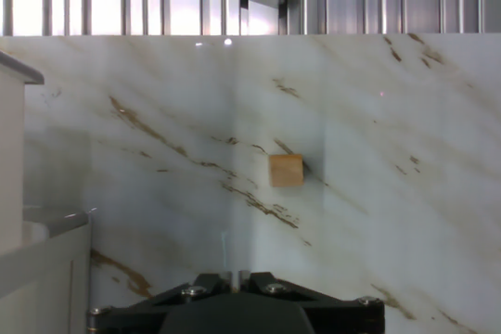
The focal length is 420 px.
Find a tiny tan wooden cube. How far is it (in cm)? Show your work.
Location: (287, 173)
Endpoints: (270, 171), (302, 169)
Span in pixels = √((302 − 270)² + (171 − 169)²) = 32 px
True span ≈ 3.1 cm
Depth = focal length × true span / span in pixels = 420 × 3.1 / 32 = 40.7 cm
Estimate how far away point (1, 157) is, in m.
0.285
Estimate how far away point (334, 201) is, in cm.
42.6
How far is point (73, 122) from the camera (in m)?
0.425
